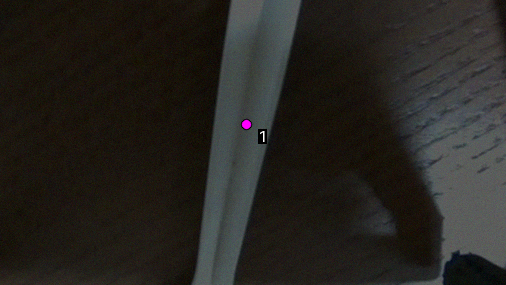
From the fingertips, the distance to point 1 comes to 3.2 centimeters.
